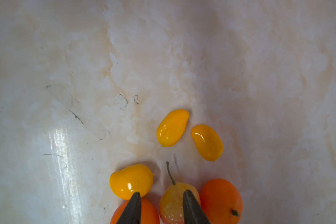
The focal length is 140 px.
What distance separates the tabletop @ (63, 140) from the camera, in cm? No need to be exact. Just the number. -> 13
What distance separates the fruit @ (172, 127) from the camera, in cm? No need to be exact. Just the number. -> 13
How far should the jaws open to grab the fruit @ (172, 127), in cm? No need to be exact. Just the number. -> 2
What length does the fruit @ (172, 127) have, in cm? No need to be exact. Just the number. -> 4
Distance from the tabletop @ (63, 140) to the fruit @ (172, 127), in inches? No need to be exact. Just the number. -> 4
